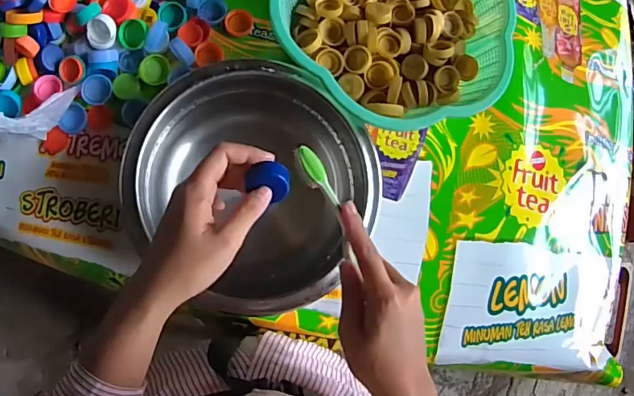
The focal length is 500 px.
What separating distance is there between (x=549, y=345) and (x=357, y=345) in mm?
335

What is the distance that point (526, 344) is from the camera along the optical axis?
1.772 ft

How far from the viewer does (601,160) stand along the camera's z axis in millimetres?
593

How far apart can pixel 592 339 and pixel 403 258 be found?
0.994 feet

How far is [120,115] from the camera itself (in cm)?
47.6

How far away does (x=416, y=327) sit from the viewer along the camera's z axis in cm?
35.7

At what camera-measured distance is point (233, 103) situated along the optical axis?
47.0 cm

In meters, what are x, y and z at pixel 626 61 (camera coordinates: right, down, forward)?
(0.487, -0.182, 0.637)

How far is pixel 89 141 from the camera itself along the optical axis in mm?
474

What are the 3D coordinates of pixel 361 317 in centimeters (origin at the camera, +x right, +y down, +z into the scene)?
(3.3, 8.6, 35.1)

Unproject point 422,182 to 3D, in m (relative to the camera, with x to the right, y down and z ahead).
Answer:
(0.114, -0.015, 0.533)

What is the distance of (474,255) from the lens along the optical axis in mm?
530

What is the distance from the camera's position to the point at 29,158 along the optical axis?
0.457 m

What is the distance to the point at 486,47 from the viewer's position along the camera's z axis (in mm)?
513
